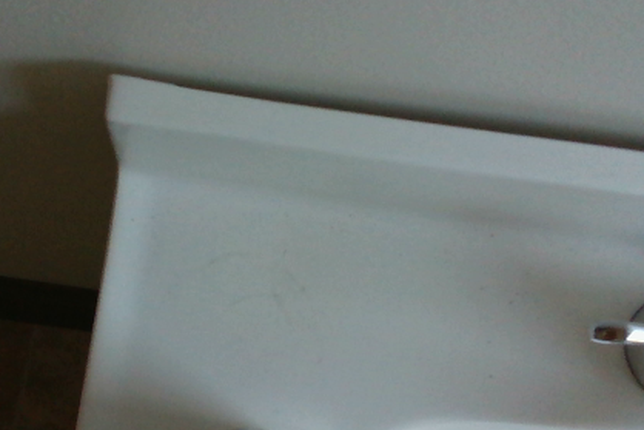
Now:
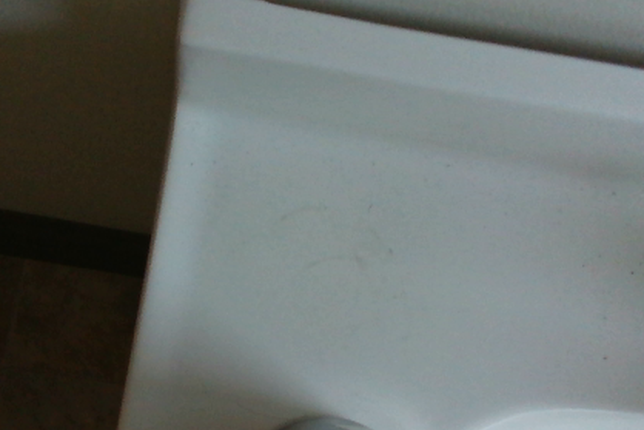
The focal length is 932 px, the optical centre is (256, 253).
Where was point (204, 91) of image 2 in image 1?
[139, 159]
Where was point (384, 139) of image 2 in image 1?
[295, 194]
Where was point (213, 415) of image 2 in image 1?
out of view
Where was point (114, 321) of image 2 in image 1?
hidden
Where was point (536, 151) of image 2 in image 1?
[421, 201]
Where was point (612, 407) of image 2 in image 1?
[498, 419]
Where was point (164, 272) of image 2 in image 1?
[110, 311]
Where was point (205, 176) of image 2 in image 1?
[145, 229]
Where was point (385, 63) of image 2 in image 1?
[277, 132]
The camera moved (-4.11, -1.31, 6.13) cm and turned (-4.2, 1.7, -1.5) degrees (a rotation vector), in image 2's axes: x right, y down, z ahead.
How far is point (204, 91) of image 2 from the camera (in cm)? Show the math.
In image 1: (139, 159)
Lens distortion: small
Corrected for the turn = (139, 159) rotated by (4.2, -1.7, 1.5) degrees = (113, 85)
Parallax in x = 113 - 204 = -91 px
Pixels from centre = 113 - 256 = -143 px
Depth = (focal length × move right - pixels from centre × move ahead) / parallax = (932 × (-4.11) - (-143) × 6.13) / (-91) = (-3830.52 - (-876.59)) / (-91) = -2953.93 / (-91) = 32.5 cm
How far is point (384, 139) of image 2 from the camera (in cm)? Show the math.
In image 1: (295, 194)
Lens distortion: small
Corrected for the turn = (295, 194) rotated by (4.2, -1.7, 1.5) degrees = (270, 126)
Parallax in x = 270 - 384 = -114 px
Pixels from centre = 270 - 256 = 14 px
Depth = (focal length × move right - pixels from centre × move ahead) / parallax = (932 × (-4.11) - 14 × 6.13) / (-114) = (-3830.52 - 85.82) / (-114) = -3916.34 / (-114) = 34.4 cm
